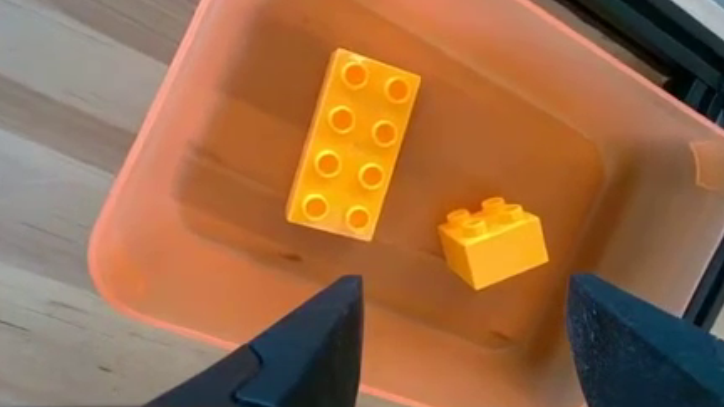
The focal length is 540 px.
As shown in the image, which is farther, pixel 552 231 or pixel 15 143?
pixel 552 231

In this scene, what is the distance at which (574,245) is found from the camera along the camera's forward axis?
0.810 ft

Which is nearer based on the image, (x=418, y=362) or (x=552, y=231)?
(x=418, y=362)

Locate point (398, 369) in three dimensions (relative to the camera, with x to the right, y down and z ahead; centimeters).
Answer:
(1.4, 6.1, 19.9)

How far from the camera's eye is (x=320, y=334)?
0.08 meters

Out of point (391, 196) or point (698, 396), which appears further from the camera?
point (391, 196)

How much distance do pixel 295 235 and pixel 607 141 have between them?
143 millimetres

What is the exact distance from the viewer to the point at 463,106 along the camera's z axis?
22.4 cm

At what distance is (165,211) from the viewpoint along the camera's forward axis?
0.682 feet

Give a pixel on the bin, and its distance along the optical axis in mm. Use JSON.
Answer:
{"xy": [208, 99], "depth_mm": 206}

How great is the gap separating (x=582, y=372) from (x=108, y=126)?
0.18 meters

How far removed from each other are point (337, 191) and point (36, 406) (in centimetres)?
14.0

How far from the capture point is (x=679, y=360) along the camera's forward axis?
64 mm

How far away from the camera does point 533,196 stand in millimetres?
239

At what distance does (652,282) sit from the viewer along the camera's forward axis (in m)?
0.20

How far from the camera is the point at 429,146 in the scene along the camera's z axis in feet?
0.74

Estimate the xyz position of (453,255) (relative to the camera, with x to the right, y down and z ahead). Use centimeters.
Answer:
(3.8, 2.1, 21.9)

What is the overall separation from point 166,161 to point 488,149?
128 mm
